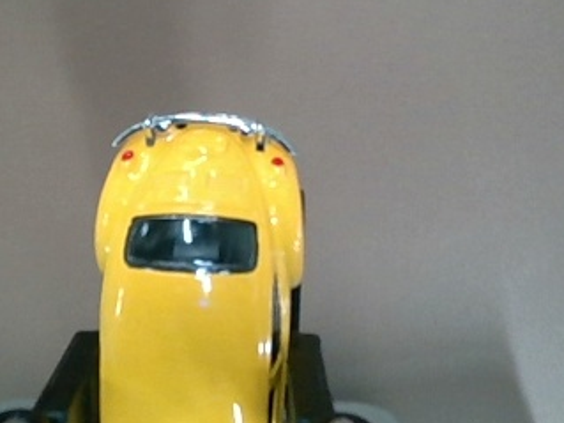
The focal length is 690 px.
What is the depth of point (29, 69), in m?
0.307
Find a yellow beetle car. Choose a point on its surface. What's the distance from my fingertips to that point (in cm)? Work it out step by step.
Where the fingertips would meet: at (199, 374), depth ~ 16.4 cm
Yellow beetle car: at (198, 223), depth ~ 13.9 cm
Forward = object depth - fingertip depth = 13.9 - 16.4 = -2.5 cm
Right of the fingertips ~ 0.2 cm
Down from the fingertips ~ -4.0 cm
Total distance = sqrt(forward**2 + right**2 + down**2) = sqrt((-2.5)**2 + 0.2**2 + (-4.0)**2) = 4.7 cm
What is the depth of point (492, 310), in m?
0.301
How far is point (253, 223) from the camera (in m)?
0.140
